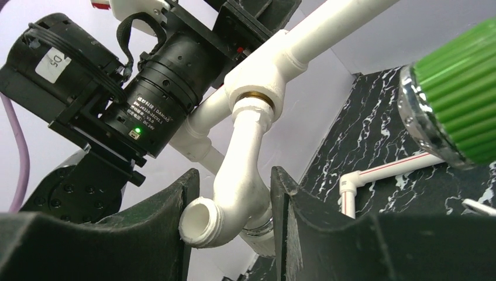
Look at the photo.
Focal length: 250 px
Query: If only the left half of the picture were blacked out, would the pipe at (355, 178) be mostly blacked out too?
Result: no
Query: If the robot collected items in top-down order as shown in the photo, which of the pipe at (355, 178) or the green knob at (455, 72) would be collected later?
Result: the pipe
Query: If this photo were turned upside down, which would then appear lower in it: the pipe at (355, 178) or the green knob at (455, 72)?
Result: the green knob
